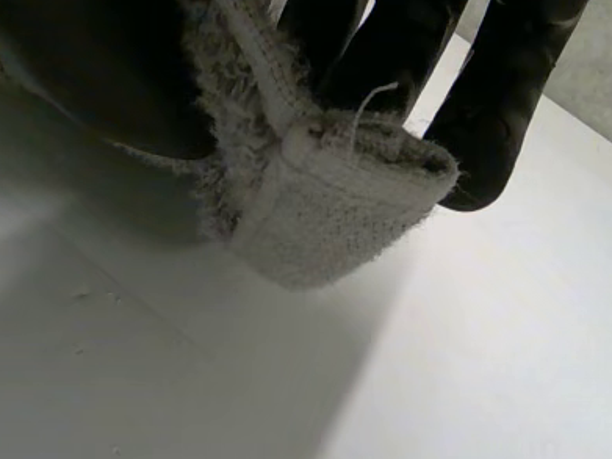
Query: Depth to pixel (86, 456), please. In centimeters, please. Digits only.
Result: 11.4
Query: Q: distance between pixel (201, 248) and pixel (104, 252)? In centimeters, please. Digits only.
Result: 3.0
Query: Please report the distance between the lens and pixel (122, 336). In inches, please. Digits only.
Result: 5.4
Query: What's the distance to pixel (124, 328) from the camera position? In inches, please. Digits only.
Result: 5.5
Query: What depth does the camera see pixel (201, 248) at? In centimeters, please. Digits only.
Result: 17.2
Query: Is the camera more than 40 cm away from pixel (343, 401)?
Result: no
